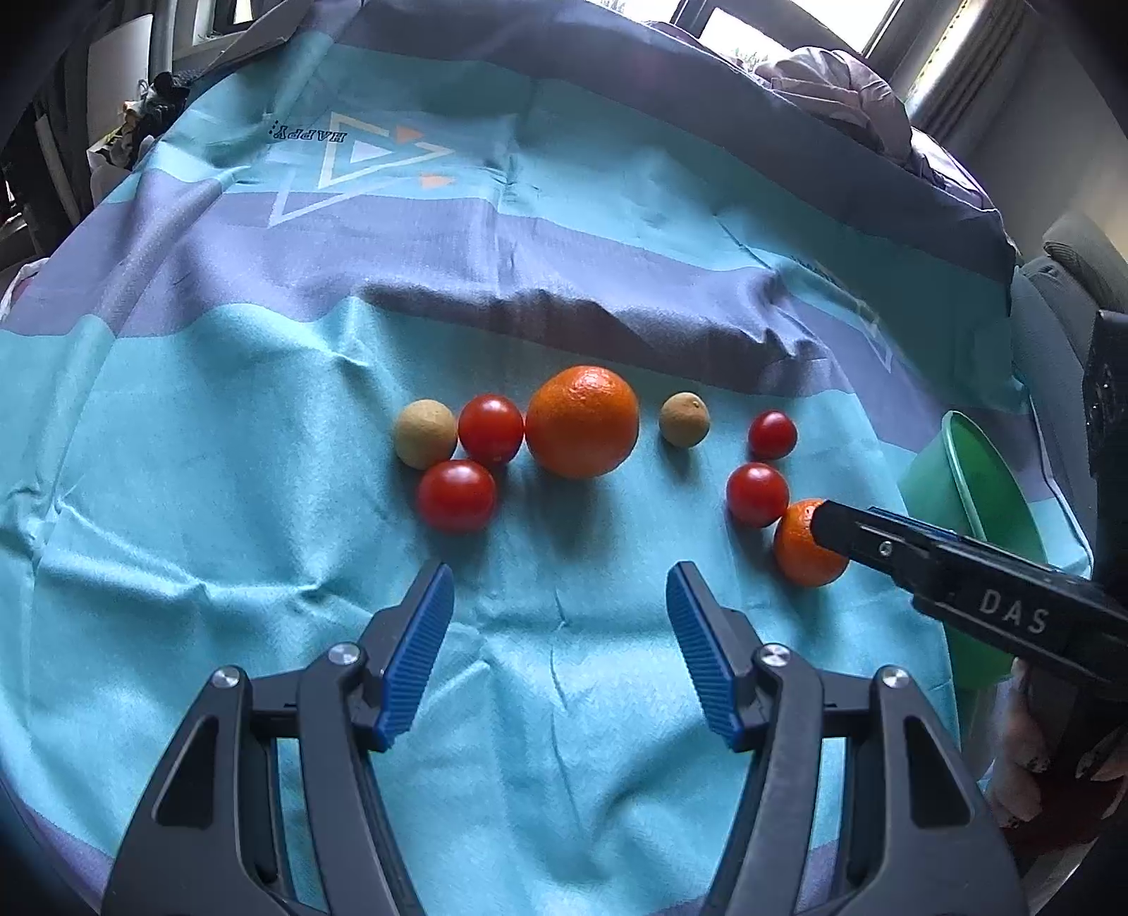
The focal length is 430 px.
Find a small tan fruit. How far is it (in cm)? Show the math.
Location: (424, 434)
Opposite edges: (392, 436), (456, 433)
Apparent span = √((456 − 392)² + (436 − 433)²) = 64 px
Real span ≈ 2.4 cm
Distance = focal length × real span ÷ apparent span = 430 × 2.4 ÷ 64 = 16.1 cm
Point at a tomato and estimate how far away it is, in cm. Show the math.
Location: (456, 494)
Opposite edges: (417, 496), (495, 496)
Apparent span = 495 − 417 = 78 px
Real span ≈ 2.8 cm
Distance = focal length × real span ÷ apparent span = 430 × 2.8 ÷ 78 = 15.4 cm
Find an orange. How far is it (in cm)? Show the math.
Location: (581, 418)
Opposite edges: (525, 422), (639, 422)
Apparent span = 639 − 525 = 114 px
Real span ≈ 4.3 cm
Distance = focal length × real span ÷ apparent span = 430 × 4.3 ÷ 114 = 16.2 cm
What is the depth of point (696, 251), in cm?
34.5
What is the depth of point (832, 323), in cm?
37.2
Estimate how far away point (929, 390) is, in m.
0.436
